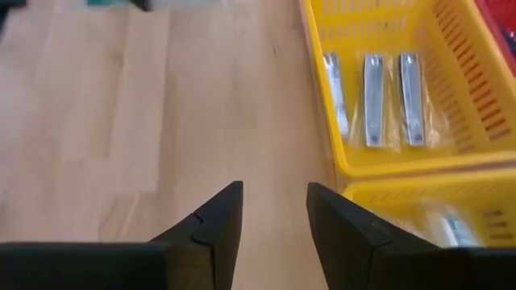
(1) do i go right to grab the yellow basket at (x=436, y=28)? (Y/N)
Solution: Y
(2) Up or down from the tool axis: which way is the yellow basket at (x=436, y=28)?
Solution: up
